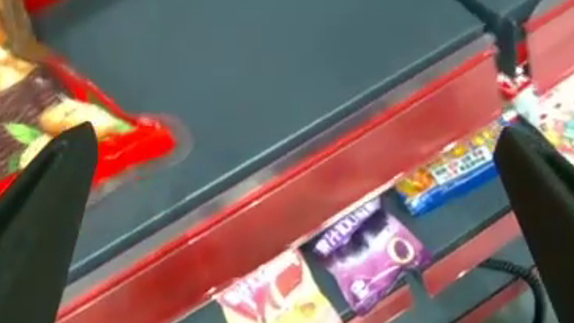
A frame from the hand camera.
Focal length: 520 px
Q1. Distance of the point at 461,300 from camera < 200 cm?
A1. yes

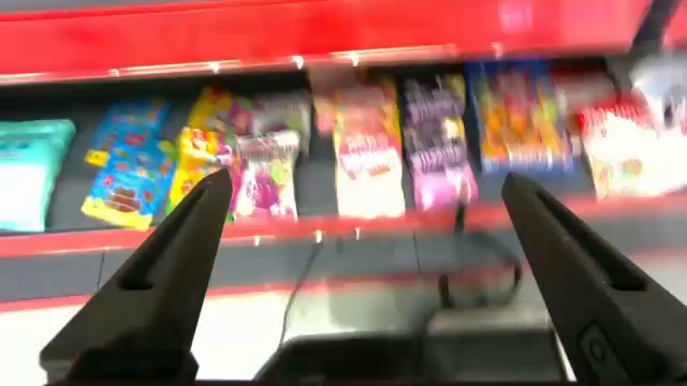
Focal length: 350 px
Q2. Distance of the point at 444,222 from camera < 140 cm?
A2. yes

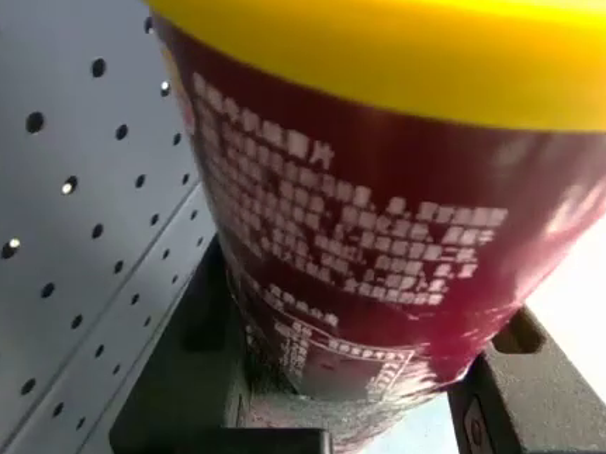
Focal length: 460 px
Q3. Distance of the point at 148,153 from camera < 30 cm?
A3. yes

